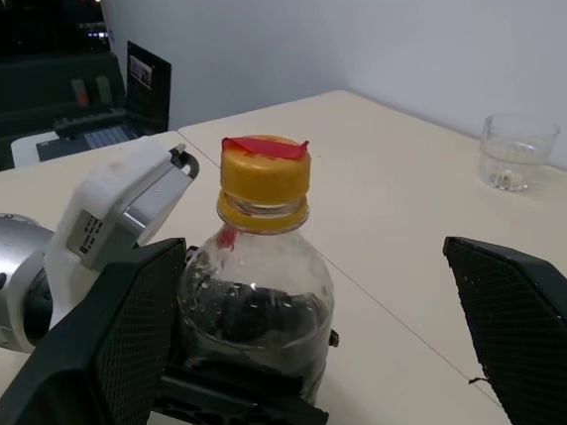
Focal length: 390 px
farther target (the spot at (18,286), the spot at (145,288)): The spot at (18,286)
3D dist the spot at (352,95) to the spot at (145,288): 80 centimeters
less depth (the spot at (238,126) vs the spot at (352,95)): The spot at (238,126)
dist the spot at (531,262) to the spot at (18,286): 19 centimeters
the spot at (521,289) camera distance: 7 centimeters
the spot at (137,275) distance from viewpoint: 7 centimeters
